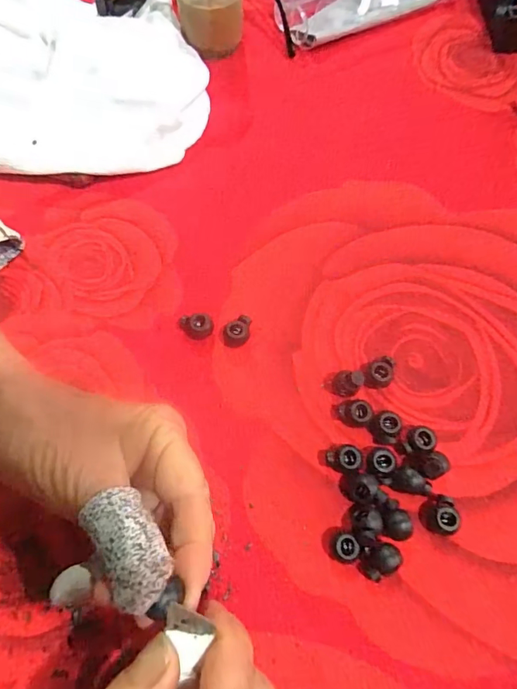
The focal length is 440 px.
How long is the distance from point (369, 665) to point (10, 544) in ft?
0.612

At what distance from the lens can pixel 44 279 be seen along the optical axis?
28.4 cm

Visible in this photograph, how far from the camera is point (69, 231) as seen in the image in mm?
297

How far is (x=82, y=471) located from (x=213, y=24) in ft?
1.095

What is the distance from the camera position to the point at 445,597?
0.719 ft

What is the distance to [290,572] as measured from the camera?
22.6cm

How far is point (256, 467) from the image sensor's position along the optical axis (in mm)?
247

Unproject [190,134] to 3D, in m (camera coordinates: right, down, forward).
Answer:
(-0.048, -0.149, 0.316)

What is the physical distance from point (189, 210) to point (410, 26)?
253mm

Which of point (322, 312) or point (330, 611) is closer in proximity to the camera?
point (330, 611)

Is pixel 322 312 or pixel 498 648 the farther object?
pixel 322 312

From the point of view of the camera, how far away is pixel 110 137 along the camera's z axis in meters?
0.300

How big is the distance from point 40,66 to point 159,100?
9.9cm

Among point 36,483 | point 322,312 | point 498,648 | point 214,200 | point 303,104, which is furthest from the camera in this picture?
point 303,104

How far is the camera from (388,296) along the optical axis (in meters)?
0.281

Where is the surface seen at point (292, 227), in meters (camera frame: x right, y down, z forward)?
(0.023, -0.079, 0.301)

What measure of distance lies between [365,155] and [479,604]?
0.930 feet

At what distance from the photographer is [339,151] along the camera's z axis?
1.054 feet

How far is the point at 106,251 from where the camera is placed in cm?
29.3

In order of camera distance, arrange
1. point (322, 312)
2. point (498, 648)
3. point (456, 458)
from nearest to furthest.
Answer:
point (498, 648) → point (456, 458) → point (322, 312)

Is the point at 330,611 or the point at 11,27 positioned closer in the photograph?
the point at 330,611

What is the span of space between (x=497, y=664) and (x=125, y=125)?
373 millimetres

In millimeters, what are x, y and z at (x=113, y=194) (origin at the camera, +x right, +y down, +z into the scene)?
(-101, -104, 309)
